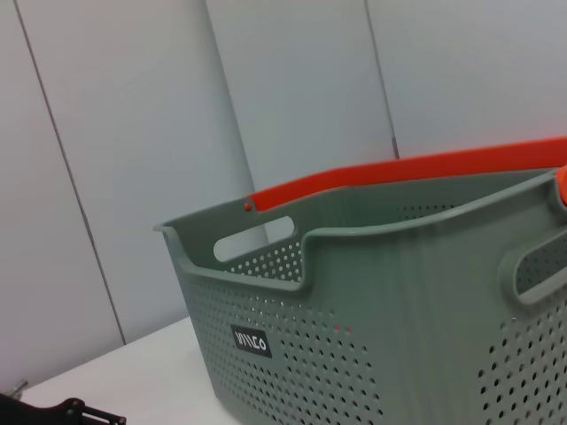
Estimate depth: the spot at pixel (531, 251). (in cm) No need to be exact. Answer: 30
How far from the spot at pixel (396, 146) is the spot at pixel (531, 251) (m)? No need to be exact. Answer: 0.30
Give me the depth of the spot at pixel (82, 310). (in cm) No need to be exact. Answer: 83
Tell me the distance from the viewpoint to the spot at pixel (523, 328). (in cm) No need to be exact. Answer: 31
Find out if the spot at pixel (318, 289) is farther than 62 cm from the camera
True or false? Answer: false
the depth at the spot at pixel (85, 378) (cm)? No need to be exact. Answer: 73
